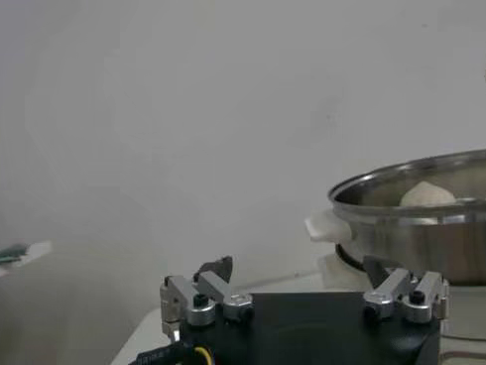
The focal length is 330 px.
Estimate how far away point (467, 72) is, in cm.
67.0
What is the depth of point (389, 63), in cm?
66.4
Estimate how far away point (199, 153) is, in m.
0.681
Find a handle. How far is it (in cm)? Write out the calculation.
Pixel: (328, 228)
Edges: (309, 235), (346, 223)
Span in the image = sqrt((346 - 309)^2 + (235 - 223)^2) = 39 px
Physical span: about 4.3 cm
Distance from the camera = focal length * physical span / span in the image = 330 * 4.3 / 39 = 36.4 cm
